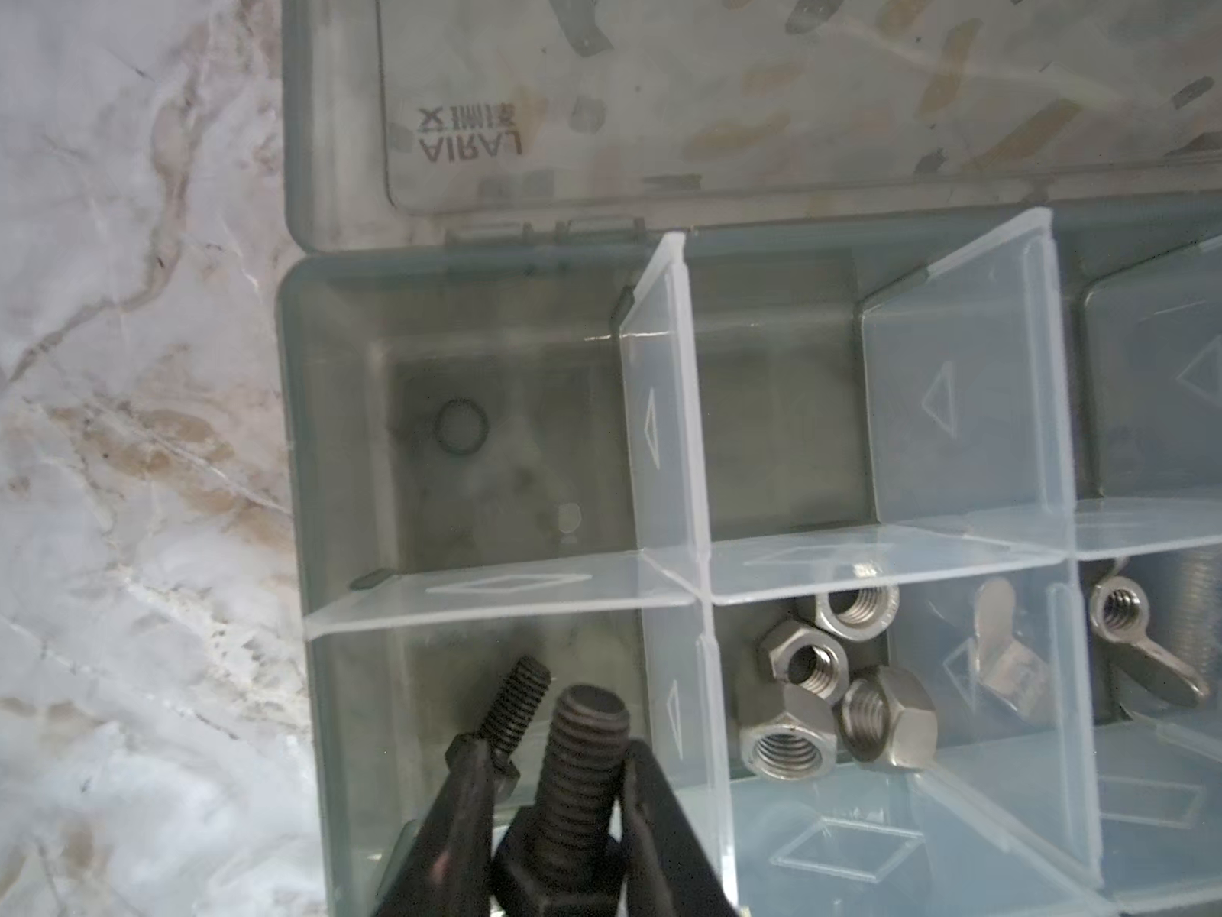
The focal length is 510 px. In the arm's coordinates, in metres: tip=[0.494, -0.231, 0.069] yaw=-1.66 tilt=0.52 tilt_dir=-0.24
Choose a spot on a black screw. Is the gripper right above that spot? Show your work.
Black screw: pixel (578, 788)
Going straight down, the gripper lands at: (561, 767)
Error right in the picture ≈ 0.002 m
Error up in the picture ≈ 0.004 m
Picture right, in the arm's axes = (cos(yaw), sin(yaw)) = (cos(-1.66), sin(-1.66)) = (-0.089, -0.996)
Picture up, in the arm's axes = (-sin(yaw), cos(yaw)) = (0.996, -0.089)
Move = error right × picture right + error up × picture up = 0.002 × (-0.089, -0.996) + 0.004 × (0.996, -0.089) = (0.004, -0.002) m
Goal = tip + move = (0.494, -0.231) + (0.004, -0.002) = (0.498, -0.233) m
Length of the move = √(0.004² + (-0.002)²) = 0.004 m
Lined up (within 0.02 m)? 0.004 < 0.02, so yes
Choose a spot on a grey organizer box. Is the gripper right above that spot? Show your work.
Grey organizer box: pixel (624, 431)
Going straight down, the gripper lands at: (561, 767)
Error right in the picture ≈ 0.022 m
Error up in the picture ≈ 0.064 m
Picture right, in the arm's axes = (cos(yaw), sin(yaw)) = (cos(-1.66), sin(-1.66)) = (-0.089, -0.996)
Picture up, in the arm's axes = (-sin(yaw), cos(yaw)) = (0.996, -0.089)
Move = error right × picture right + error up × picture up = 0.022 × (-0.089, -0.996) + 0.064 × (0.996, -0.089) = (0.062, -0.028) m
Goal = tip + move = (0.494, -0.231) + (0.062, -0.028) = (0.556, -0.259) m
Length of the move = √(0.062² + (-0.028)²) = 0.068 m
Lined up (within 0.02 m)? 0.068 ≥ 0.02, so no
